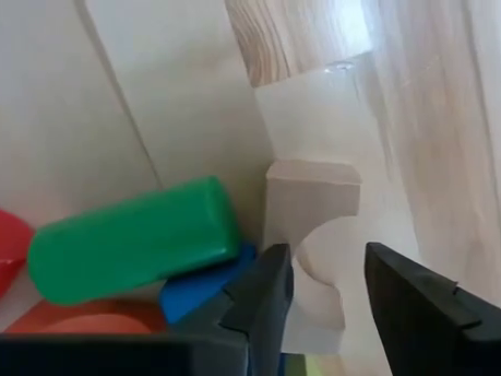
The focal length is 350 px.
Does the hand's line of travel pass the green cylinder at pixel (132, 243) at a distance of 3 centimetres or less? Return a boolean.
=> false
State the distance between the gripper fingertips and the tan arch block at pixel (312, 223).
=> 13 millimetres
